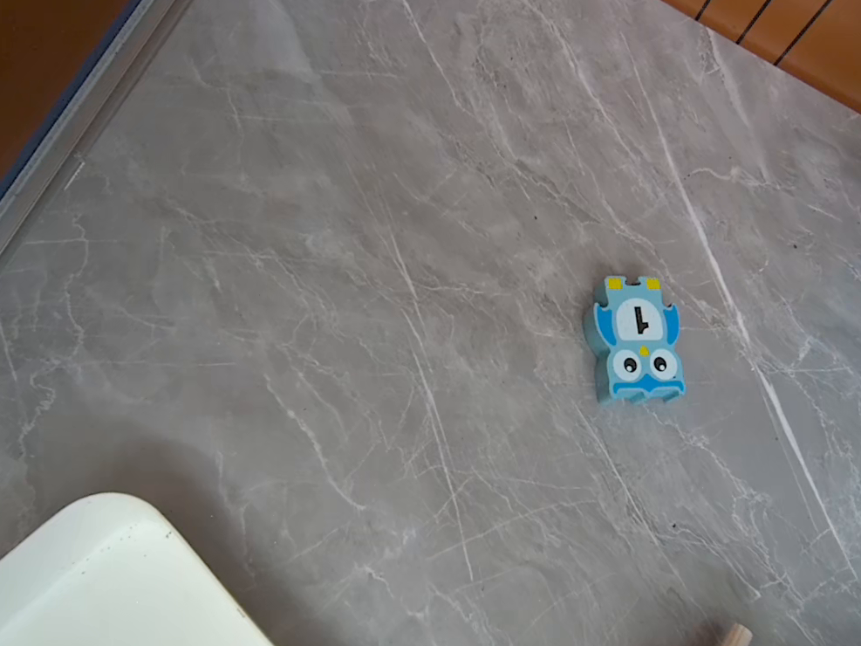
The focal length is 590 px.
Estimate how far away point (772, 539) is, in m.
0.350
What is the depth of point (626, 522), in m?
0.332
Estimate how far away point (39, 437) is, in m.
0.277
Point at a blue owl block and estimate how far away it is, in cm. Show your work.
Position in the image: (632, 329)
Endpoints: (627, 280), (638, 401)
Span in pixels = sqrt((638 - 627)^2 + (401 - 280)^2) = 121 px
Physical span: about 6.8 cm
Depth = focal length * physical span / span in pixels = 590 * 6.8 / 121 = 33.2 cm
